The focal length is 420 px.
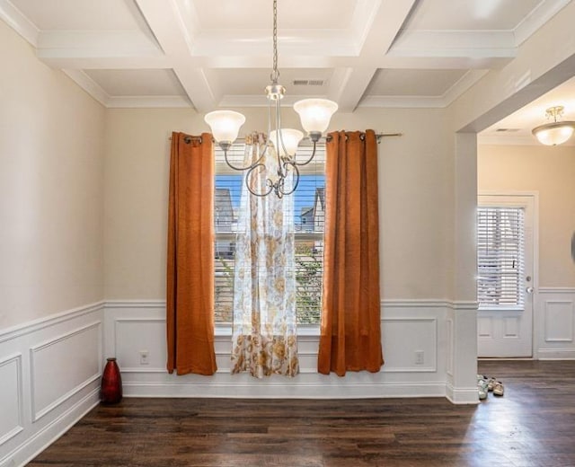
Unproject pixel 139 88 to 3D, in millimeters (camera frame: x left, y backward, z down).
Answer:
(1288, -3625, -1265)

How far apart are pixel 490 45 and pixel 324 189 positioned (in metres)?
1.76

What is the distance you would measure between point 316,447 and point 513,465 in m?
1.27

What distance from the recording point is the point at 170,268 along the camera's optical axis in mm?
3734

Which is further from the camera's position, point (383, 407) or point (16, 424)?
point (383, 407)

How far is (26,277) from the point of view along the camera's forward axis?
270cm

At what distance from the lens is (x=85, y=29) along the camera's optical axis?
107 inches

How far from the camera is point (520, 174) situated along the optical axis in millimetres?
5281

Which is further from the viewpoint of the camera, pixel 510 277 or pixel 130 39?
pixel 510 277

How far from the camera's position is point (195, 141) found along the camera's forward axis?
3805 millimetres

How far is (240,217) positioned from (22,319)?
6.12 feet

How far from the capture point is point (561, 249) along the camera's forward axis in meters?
5.32

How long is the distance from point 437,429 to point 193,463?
184cm

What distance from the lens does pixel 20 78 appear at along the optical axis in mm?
2615

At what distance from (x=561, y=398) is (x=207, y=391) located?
331 centimetres

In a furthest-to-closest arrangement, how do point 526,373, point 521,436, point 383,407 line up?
point 526,373 → point 383,407 → point 521,436

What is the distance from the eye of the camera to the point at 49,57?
2779mm

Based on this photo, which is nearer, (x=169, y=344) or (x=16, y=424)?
(x=16, y=424)

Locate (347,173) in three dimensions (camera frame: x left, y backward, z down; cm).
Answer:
(-55, -380, -55)

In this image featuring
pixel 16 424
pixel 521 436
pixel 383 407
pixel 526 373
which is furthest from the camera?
pixel 526 373

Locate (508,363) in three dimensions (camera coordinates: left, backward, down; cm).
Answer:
(-272, -510, 159)

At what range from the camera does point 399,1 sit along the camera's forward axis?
2170mm

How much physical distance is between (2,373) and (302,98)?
3084 mm
